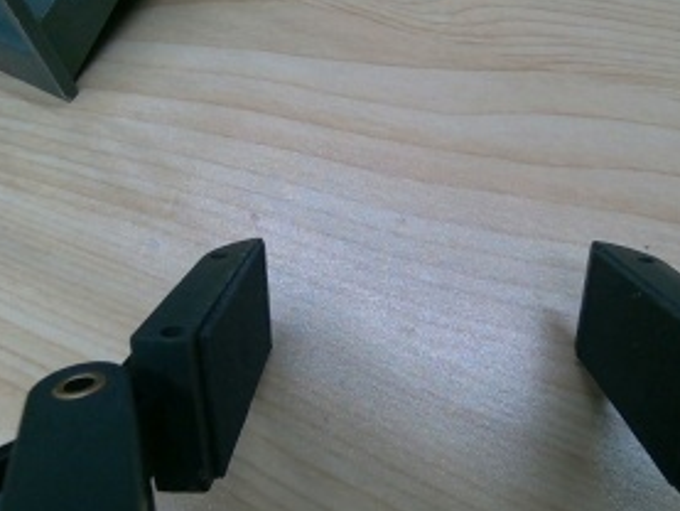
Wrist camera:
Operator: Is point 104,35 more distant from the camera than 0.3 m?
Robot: nope
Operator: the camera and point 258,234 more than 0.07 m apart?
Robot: yep
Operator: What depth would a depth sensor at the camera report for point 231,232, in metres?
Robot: 0.122
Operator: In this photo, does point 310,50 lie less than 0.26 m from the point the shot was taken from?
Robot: yep
